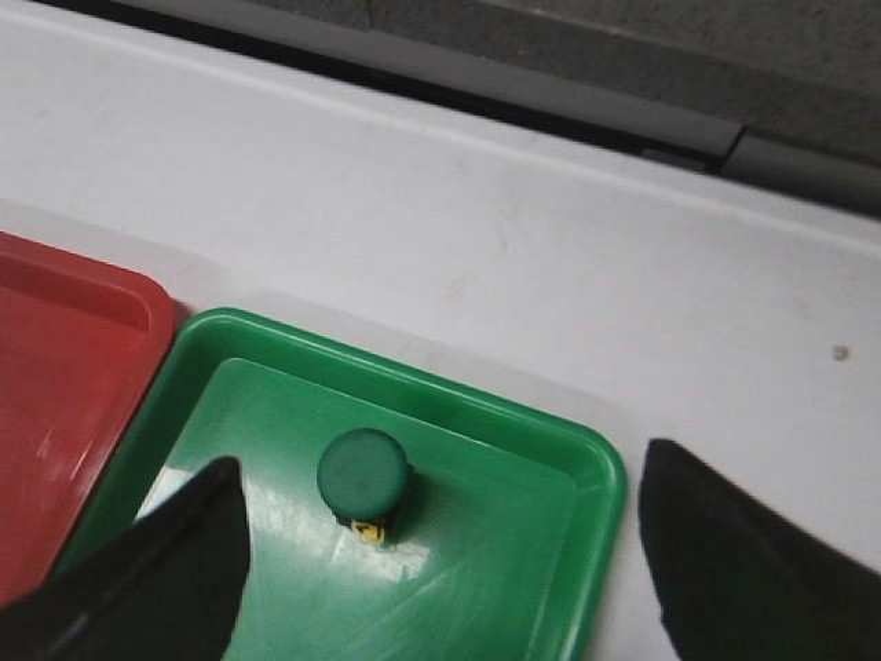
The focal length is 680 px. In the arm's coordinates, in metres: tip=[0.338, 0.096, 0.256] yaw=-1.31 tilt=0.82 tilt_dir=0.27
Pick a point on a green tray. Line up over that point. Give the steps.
Green tray: at (490, 572)
Spot straight below the gripper: (457, 601)
Error right in the image ~ 0.017 m
Error up in the image ~ 0.013 m
Image right, in the arm's axes = (cos(yaw), sin(yaw)) = (cos(-1.31), sin(-1.31)) = (0.258, -0.966)
Image up, in the arm's axes = (-sin(yaw), cos(yaw)) = (0.966, 0.258)
Move = error right * image right + error up * image up = 0.017 * (0.258, -0.966) + 0.013 * (0.966, 0.258) = (0.017, -0.013) m
Goal = tip + move = (0.338, 0.096) + (0.017, -0.013) = (0.355, 0.083) m
Length of the move = sqrt(0.017**2 + (-0.013)**2) = 0.021 m
Lined up to begin with (within 0.02 m)? 0.021 >= 0.02, so no
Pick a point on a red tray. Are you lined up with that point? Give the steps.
Red tray: at (87, 324)
Spot straight below the gripper: (457, 601)
Error right in the image ~ -0.211 m
Error up in the image ~ 0.152 m
Image right, in the arm's axes = (cos(yaw), sin(yaw)) = (cos(-1.31), sin(-1.31)) = (0.258, -0.966)
Image up, in the arm's axes = (-sin(yaw), cos(yaw)) = (0.966, 0.258)
Move = error right * image right + error up * image up = -0.211 * (0.258, -0.966) + 0.152 * (0.966, 0.258) = (0.092, 0.243) m
Goal = tip + move = (0.338, 0.096) + (0.092, 0.243) = (0.430, 0.339) m
Length of the move = sqrt(0.092**2 + 0.243**2) = 0.260 m
Lined up (within 0.02 m)? 0.260 >= 0.02, so no
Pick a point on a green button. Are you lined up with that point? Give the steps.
Green button: at (362, 467)
Spot straight below the gripper: (457, 601)
Error right in the image ~ -0.038 m
Error up in the image ~ 0.046 m
Image right, in the arm's axes = (cos(yaw), sin(yaw)) = (cos(-1.31), sin(-1.31)) = (0.258, -0.966)
Image up, in the arm's axes = (-sin(yaw), cos(yaw)) = (0.966, 0.258)
Move = error right * image right + error up * image up = -0.038 * (0.258, -0.966) + 0.046 * (0.966, 0.258) = (0.035, 0.049) m
Goal = tip + move = (0.338, 0.096) + (0.035, 0.049) = (0.373, 0.145) m
Length of the move = sqrt(0.035**2 + 0.049**2) = 0.060 m
Lined up (within 0.02 m)? 0.060 >= 0.02, so no
